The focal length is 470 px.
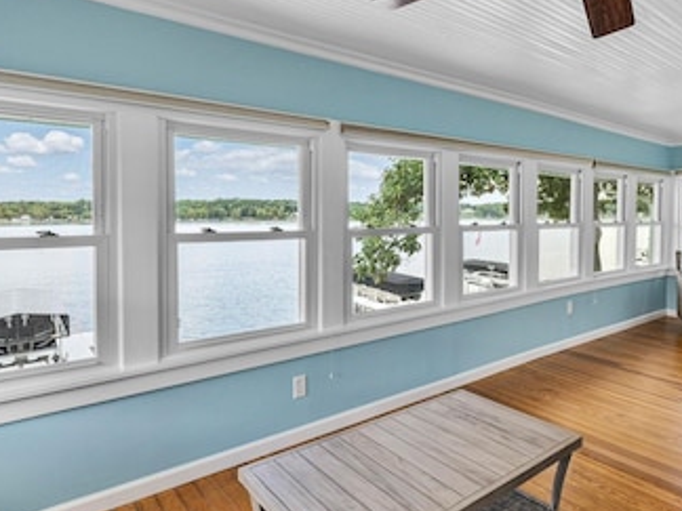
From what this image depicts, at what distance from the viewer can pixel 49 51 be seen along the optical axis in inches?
85.5

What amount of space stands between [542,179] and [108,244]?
3.67 meters

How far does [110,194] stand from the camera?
7.90 ft

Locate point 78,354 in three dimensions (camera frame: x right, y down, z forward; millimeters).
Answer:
(-1165, 434, 2449)

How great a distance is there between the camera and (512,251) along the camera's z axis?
405 centimetres

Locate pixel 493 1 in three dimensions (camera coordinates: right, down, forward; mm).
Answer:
(747, -1228, 2088)

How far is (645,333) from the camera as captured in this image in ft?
16.7

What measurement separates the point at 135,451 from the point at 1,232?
1.17m

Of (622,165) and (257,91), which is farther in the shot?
(622,165)

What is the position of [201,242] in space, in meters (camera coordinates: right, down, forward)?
(-0.70, -0.09, 2.67)

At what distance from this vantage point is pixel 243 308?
2841 mm

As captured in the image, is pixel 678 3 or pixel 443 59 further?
pixel 443 59

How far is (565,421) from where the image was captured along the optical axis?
3.06 m

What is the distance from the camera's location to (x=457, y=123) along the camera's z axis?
350 cm

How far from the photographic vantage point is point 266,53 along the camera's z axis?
2.67 m

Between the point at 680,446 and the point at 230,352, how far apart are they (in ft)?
8.75

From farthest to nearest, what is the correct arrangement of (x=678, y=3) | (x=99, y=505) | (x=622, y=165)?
(x=622, y=165) → (x=99, y=505) → (x=678, y=3)

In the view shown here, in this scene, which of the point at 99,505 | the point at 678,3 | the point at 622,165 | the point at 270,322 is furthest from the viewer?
the point at 622,165

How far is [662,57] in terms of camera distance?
269 cm

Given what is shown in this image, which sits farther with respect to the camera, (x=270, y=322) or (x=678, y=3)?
(x=270, y=322)

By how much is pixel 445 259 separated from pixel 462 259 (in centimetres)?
21

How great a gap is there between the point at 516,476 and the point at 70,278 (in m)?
2.09

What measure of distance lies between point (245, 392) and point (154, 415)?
0.45 metres
